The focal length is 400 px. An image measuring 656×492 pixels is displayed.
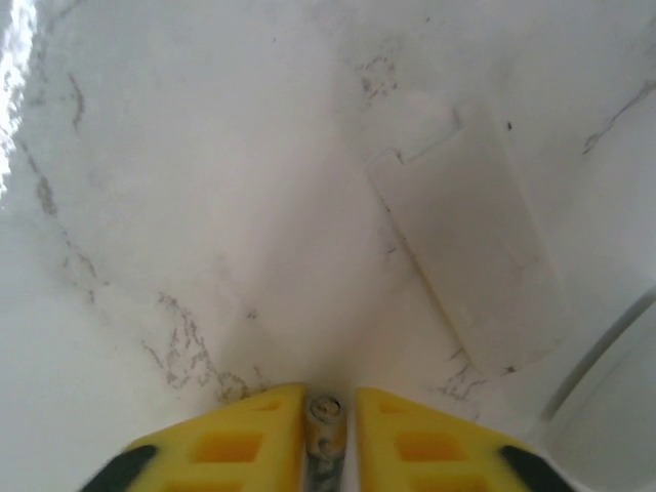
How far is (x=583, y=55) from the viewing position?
2.74 inches

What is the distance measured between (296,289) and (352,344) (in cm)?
1.9

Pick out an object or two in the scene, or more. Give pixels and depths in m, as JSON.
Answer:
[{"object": "loose battery", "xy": [326, 412], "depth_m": 0.088}]

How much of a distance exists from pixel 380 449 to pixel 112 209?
0.194 ft

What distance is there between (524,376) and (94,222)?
101 mm

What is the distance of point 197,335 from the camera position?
8.0 centimetres

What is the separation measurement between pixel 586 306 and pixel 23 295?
0.385 feet

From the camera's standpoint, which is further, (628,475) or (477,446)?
(628,475)

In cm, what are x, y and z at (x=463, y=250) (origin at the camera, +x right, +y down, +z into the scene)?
(2.8, 0.0, 8.2)

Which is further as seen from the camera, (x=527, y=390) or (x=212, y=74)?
(x=527, y=390)

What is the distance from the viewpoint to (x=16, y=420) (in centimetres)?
8.2

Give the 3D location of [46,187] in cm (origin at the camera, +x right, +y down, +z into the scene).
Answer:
(-4.6, -1.0, 6.5)

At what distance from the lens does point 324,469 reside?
0.296 feet

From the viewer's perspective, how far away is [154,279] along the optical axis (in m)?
0.074

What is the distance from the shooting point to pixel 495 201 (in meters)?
0.079

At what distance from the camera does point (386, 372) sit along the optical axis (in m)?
0.092

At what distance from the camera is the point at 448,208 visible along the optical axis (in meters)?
0.078
